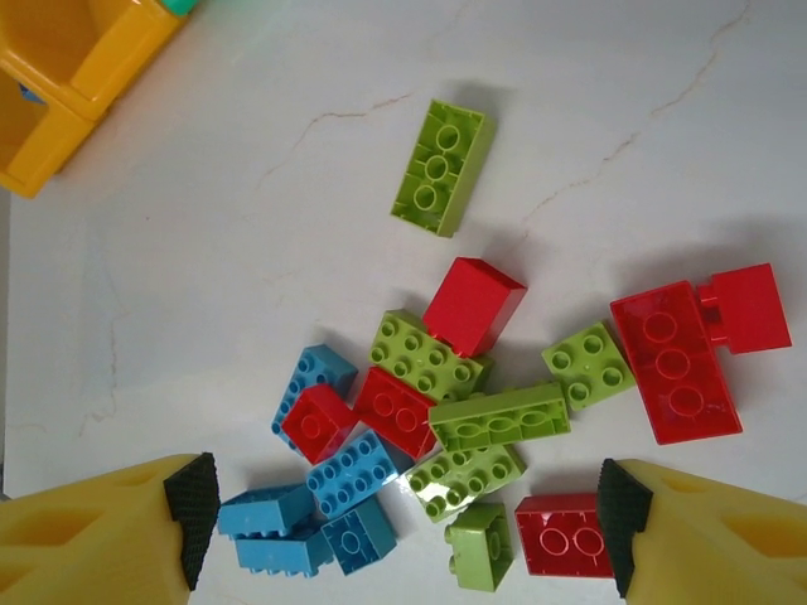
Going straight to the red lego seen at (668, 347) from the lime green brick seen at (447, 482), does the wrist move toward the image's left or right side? right
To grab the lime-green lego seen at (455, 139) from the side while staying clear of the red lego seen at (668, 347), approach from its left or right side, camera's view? left
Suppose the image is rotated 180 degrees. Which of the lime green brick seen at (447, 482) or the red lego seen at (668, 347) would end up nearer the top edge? the lime green brick
